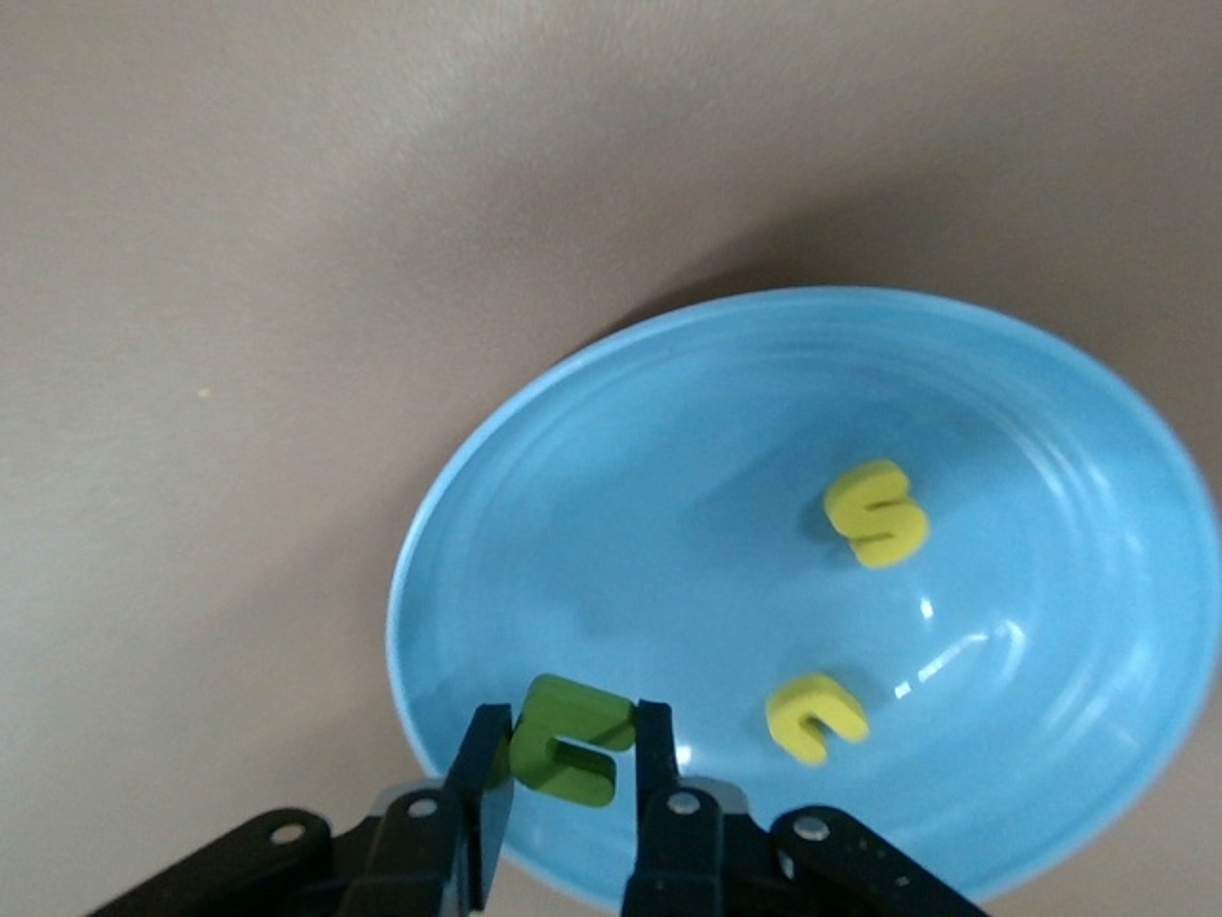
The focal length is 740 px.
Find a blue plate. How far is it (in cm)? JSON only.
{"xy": [631, 497], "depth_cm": 17.9}
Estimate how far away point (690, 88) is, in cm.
14.7
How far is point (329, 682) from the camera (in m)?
0.218
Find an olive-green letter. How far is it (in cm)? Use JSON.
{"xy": [569, 740], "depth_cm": 15.3}
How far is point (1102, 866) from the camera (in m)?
0.240
